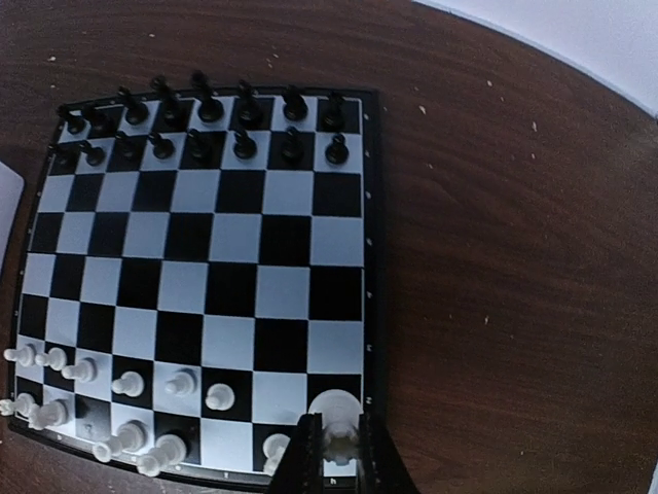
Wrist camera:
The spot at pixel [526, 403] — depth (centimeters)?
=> around 20.7 cm
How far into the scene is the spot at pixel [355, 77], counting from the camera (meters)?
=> around 0.273 m
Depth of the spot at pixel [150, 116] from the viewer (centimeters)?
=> around 23.3 cm
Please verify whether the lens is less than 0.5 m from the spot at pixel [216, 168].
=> yes
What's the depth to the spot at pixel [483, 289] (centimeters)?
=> around 22.9 cm
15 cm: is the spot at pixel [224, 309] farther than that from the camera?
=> yes
